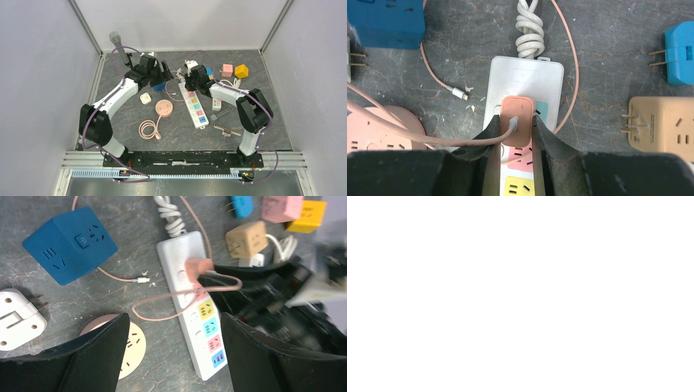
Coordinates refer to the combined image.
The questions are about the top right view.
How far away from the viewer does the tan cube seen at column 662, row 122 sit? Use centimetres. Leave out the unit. 15.2
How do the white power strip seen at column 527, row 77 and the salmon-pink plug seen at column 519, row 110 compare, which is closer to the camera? salmon-pink plug
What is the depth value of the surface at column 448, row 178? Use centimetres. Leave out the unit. 4.0
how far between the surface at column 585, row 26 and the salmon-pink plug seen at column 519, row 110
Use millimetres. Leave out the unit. 140
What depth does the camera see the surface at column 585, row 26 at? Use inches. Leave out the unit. 8.3
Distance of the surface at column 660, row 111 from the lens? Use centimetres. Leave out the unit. 15.3
